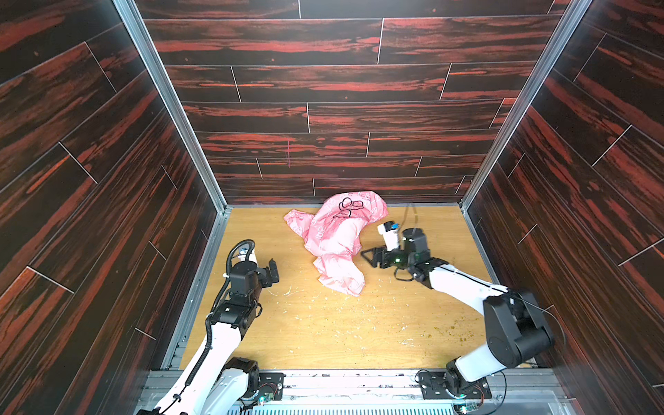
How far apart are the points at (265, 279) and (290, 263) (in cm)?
29.4
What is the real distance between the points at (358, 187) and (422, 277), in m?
0.601
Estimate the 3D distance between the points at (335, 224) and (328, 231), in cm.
3.9
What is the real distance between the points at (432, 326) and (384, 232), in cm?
36.8
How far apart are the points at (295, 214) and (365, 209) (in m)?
0.319
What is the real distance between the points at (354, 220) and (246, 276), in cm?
53.8
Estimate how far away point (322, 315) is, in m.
0.900
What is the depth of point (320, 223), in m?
1.087
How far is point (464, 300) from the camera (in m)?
0.581
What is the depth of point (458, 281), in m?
0.573
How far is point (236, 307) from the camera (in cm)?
59.3
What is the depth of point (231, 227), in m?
1.154
